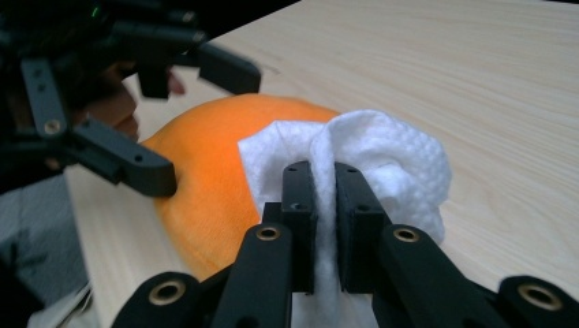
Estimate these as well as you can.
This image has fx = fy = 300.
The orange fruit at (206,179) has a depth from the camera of 11 centimeters.
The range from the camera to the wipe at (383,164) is 11 centimeters.
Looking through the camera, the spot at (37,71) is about 13 centimeters away.
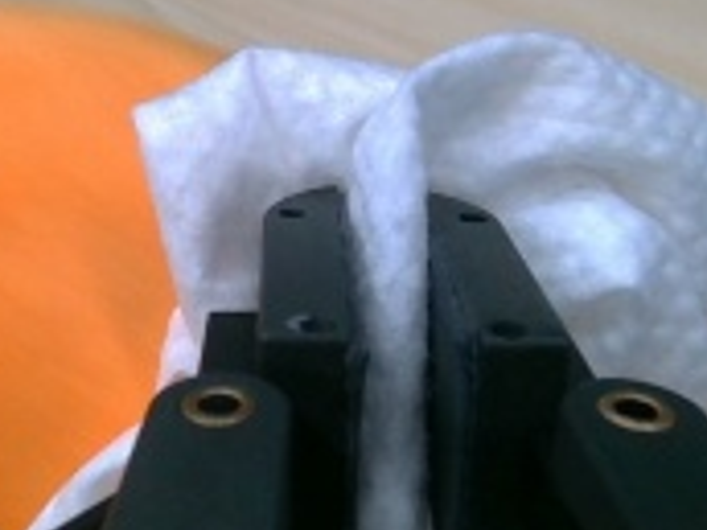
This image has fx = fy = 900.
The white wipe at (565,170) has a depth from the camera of 11 centimeters.
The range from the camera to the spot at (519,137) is 11 centimeters.
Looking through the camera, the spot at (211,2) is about 33 centimeters away.
